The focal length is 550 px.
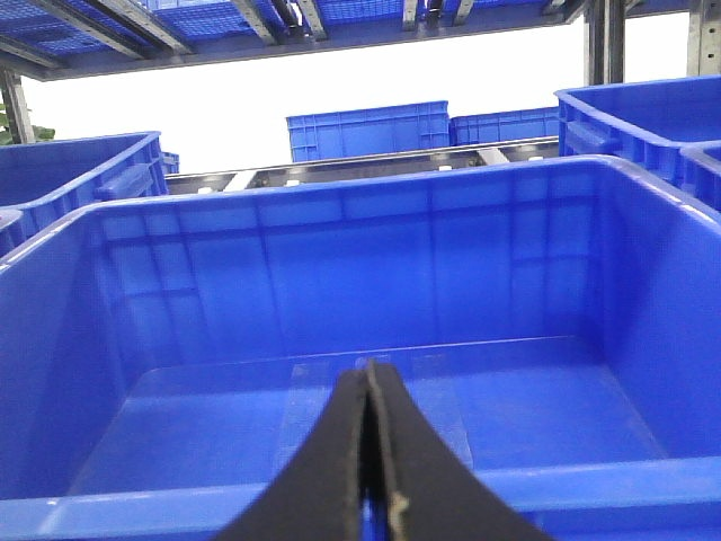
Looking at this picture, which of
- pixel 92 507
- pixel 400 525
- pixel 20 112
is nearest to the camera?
pixel 400 525

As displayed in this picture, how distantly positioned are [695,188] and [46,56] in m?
2.08

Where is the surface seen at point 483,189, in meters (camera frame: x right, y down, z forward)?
(0.100, -0.053, 0.437)

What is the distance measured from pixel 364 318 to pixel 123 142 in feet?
1.56

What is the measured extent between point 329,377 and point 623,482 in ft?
1.11

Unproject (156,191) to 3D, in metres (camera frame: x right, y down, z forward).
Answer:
(-0.263, -0.087, 0.729)

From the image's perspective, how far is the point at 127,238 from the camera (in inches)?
18.08

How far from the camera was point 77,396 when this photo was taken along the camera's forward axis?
0.41m

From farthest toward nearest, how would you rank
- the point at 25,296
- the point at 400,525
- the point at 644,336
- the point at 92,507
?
the point at 644,336
the point at 25,296
the point at 92,507
the point at 400,525

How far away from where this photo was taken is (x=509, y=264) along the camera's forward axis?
0.46 m

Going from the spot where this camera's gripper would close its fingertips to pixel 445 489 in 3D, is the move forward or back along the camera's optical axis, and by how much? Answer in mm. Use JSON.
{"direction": "back", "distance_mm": 46}

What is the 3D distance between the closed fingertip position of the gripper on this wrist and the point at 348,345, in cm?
38.4

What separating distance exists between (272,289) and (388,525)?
1.341ft

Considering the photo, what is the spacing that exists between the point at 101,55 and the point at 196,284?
185.0cm

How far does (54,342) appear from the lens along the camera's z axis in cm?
38.5

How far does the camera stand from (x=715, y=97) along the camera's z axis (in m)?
0.73

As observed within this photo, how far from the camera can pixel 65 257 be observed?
0.41m

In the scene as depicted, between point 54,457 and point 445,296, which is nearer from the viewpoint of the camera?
point 54,457

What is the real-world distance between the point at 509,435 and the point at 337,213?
0.687 feet

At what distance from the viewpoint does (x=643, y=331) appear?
382 mm

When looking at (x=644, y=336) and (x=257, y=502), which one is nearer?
(x=257, y=502)

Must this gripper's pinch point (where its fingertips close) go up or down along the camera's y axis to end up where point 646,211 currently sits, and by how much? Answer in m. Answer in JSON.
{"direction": "up", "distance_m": 0.062}

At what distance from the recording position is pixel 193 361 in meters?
0.51

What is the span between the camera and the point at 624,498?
14.8 centimetres

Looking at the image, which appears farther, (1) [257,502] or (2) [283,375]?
(2) [283,375]

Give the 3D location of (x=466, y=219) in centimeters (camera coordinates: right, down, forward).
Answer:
(8.9, -3.1, 44.7)

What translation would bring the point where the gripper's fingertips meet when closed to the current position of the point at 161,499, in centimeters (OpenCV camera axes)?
(-6.1, 4.0, 5.0)
